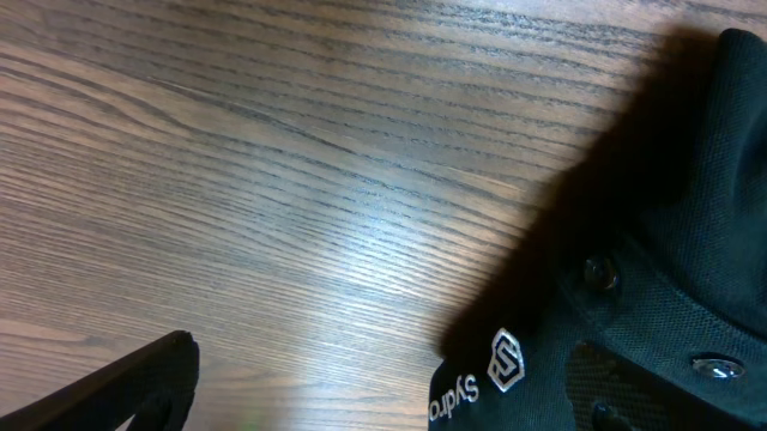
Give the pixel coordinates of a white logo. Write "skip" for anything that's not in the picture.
509,359
